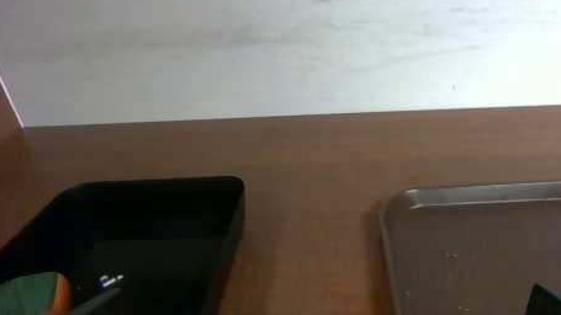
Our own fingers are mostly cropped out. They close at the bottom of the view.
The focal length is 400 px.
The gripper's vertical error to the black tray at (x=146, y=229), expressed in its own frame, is 6.3 inches down.
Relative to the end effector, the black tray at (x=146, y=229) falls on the left.
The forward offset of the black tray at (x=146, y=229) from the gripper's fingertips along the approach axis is 10.3 inches.
